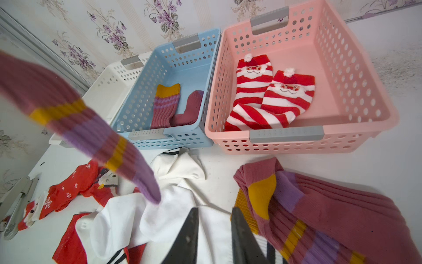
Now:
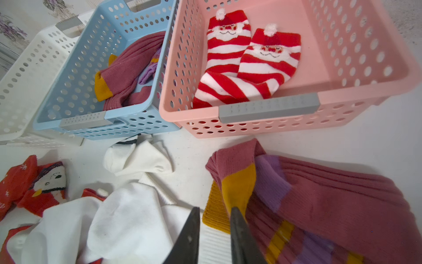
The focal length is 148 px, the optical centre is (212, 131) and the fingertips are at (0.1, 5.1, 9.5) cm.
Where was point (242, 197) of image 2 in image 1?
[263, 201]
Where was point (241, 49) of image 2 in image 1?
[264, 85]
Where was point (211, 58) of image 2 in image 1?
[239, 91]
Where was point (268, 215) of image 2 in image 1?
[285, 216]
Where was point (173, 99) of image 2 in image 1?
[213, 122]
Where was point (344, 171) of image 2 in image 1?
[349, 188]
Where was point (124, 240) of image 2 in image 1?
[167, 228]
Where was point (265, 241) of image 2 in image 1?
[282, 238]
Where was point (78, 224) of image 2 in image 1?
[133, 212]
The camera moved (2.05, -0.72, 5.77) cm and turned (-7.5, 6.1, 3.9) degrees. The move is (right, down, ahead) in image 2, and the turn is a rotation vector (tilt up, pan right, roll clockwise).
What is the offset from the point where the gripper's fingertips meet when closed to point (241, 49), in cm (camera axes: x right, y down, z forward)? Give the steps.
Same point in image 1: (264, 85)
Lens distortion: small
Corrected for the turn = (264, 85) rotated by (7.5, -6.1, -3.9) degrees = (245, 61)
Parallax in y = 61 - 49 = 12 px
Pixels from centre = 61 - 131 = -70 px
Depth = (focal length × move down - pixels from centre × move ahead) / parallax = (148 × (-0.72) - (-70) × 5.77) / 12 = (-106.56 - (-403.9)) / 12 = 297.34 / 12 = 24.8 cm
Right of the camera ≈ 4.8 cm
Down from the camera ≈ -12.8 cm
Offset = (right, down, depth) - fingertips = (4.8, -12.8, 24.8) - (0.1, 5.1, 9.5) = (4.7, -17.9, 15.3) cm
Between the fingers? no
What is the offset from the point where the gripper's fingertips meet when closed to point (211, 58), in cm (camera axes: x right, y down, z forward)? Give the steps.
Same point in image 1: (239, 91)
Lens distortion: small, but non-square pixels can throw off triangulation
Depth ≈ 25.6 cm
Right of the camera ≈ -0.2 cm
Down from the camera ≈ -11.7 cm
Offset = (right, down, depth) - fingertips = (-0.2, -11.7, 25.6) - (0.1, 5.1, 9.5) = (-0.3, -16.8, 16.1) cm
Between the fingers? no
